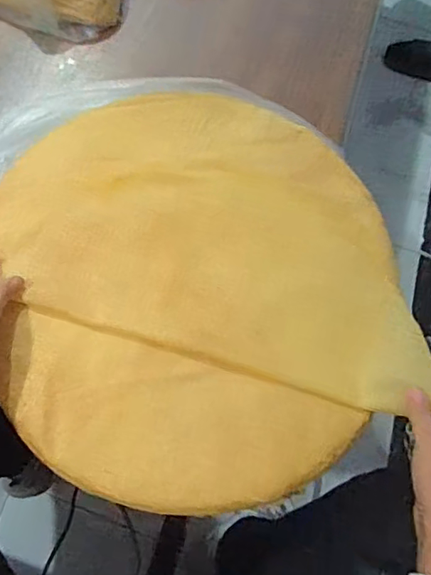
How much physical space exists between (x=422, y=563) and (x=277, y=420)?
0.18 metres

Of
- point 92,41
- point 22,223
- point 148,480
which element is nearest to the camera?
point 148,480

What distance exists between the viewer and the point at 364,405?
0.59 meters

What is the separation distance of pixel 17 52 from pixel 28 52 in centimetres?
1.8

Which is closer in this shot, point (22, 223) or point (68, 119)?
point (22, 223)

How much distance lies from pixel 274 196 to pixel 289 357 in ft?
0.69

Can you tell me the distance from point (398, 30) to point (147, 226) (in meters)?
1.39

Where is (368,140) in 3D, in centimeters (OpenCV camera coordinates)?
(45.1, -43.7, 149.7)

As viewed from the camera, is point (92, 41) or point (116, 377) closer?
point (116, 377)

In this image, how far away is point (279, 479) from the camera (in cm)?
56.6

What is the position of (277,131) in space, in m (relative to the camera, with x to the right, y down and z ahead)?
(0.087, -0.218, 0.697)

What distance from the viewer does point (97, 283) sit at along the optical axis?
59.2cm

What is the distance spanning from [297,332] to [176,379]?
155 millimetres

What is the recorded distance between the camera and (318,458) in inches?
22.69

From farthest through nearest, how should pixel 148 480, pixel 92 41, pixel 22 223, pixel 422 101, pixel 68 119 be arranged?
pixel 422 101 > pixel 92 41 > pixel 68 119 > pixel 22 223 > pixel 148 480

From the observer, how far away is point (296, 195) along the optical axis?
2.210 feet

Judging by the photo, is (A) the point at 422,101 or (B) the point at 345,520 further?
(A) the point at 422,101

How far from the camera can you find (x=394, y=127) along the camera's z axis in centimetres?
150.1

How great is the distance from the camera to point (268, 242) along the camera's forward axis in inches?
25.70

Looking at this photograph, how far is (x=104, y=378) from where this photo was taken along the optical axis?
55.6cm

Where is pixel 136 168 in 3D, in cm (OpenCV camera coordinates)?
(-10.4, -15.7, 64.9)

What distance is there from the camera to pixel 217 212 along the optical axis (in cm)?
64.8

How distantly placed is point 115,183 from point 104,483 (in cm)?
35.1
